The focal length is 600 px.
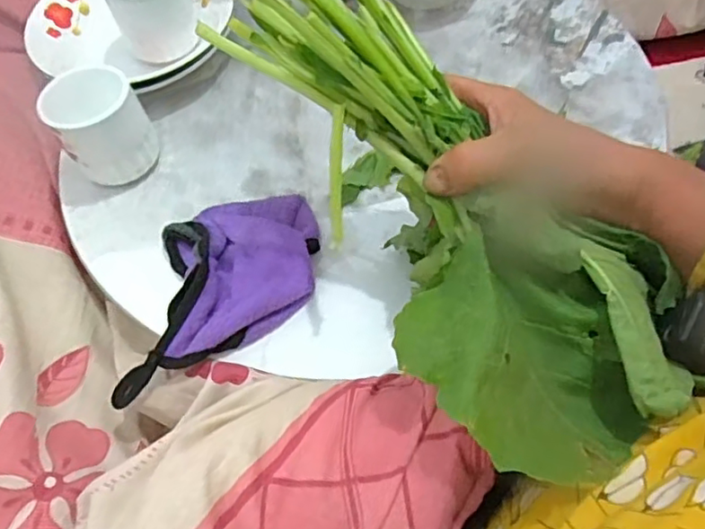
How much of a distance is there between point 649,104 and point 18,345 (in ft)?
1.660

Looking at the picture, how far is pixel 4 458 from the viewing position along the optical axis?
35.9 centimetres

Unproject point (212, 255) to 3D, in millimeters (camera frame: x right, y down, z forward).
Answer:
(-96, -6, 419)

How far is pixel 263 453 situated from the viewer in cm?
32.9

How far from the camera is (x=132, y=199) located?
47.7cm

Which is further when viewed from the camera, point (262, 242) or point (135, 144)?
point (135, 144)

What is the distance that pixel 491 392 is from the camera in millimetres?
284

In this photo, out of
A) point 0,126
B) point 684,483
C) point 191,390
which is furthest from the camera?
point 0,126

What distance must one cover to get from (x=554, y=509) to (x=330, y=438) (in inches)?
4.87

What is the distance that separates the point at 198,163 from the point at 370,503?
1.010 feet

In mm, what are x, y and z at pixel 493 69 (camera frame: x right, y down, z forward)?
(124, -169, 525)

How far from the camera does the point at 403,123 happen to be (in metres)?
0.325

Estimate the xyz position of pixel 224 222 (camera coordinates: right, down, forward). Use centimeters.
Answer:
(-9.2, -3.0, 43.5)

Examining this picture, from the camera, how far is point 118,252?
0.450m

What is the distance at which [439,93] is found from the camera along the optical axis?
333 millimetres

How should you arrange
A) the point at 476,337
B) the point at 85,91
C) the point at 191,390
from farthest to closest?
1. the point at 85,91
2. the point at 191,390
3. the point at 476,337

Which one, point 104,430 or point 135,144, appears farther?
point 135,144

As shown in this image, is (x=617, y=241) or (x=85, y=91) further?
(x=85, y=91)

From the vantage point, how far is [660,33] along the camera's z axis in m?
0.644

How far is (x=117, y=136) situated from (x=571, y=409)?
365mm

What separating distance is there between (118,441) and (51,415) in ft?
0.152

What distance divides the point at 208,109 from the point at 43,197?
0.152 metres

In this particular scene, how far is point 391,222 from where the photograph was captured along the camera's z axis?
448mm
